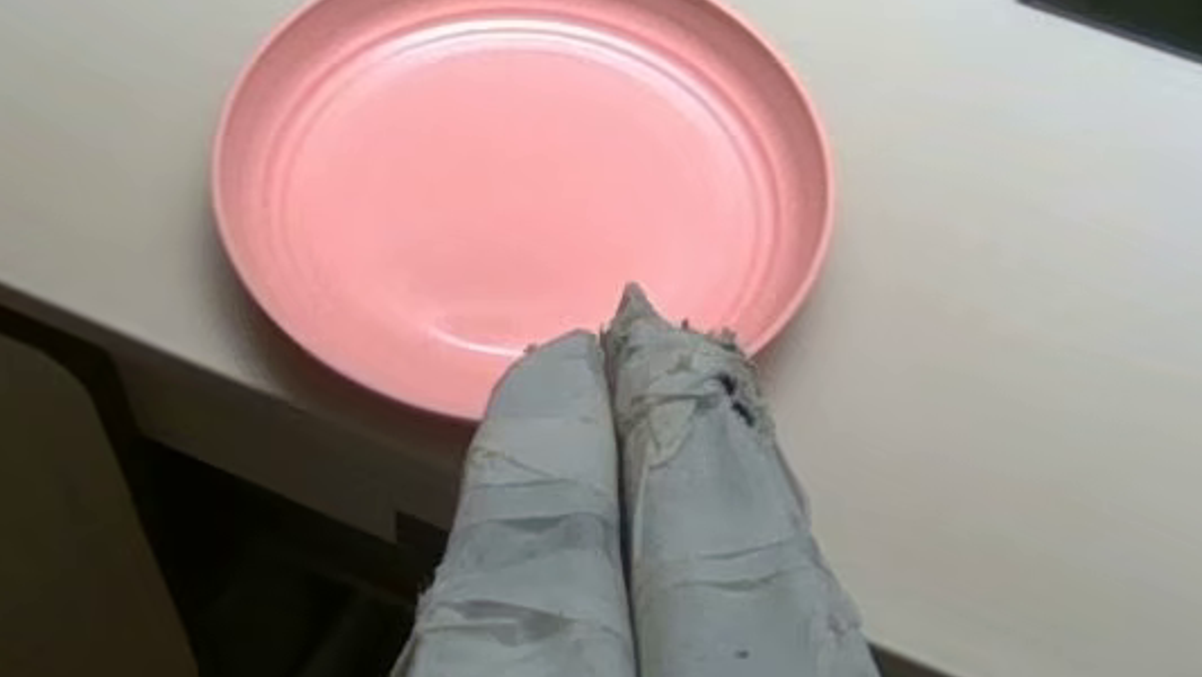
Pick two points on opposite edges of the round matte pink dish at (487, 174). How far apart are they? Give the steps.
Actual span ≈ 19.2 cm
Edge pixels: (224, 239), (805, 97)
Span in the image = √((805 − 224)² + (239 − 97)²) = 598 px
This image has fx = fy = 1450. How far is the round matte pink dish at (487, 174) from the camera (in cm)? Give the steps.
Distance from the camera = focal length × actual span ÷ span in the image = 1450 × 19.2 ÷ 598 = 46.6 cm
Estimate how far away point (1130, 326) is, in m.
0.46
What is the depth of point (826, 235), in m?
0.44
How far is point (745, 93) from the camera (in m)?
0.48
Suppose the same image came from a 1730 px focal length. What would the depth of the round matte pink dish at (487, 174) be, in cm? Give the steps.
Distance from the camera = focal length × actual span ÷ span in the image = 1730 × 19.2 ÷ 598 = 55.5 cm
